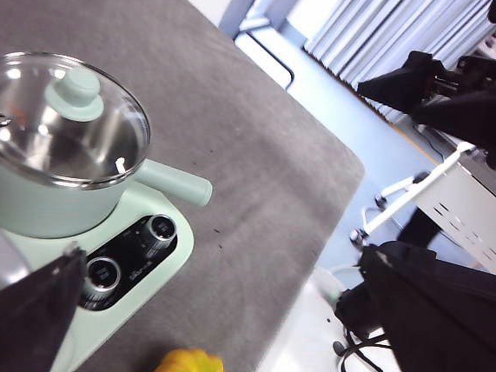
<question>Would the fingertips overshoot the handle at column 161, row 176 if the gripper advanced 20 inches? True or false?</question>
<answer>true</answer>
<question>Find the handle in the image. Is the lid to the right or left of it?</question>
<answer>left</answer>
<question>Determine whether the lid is down or up from the handle in the image.</question>
<answer>up</answer>
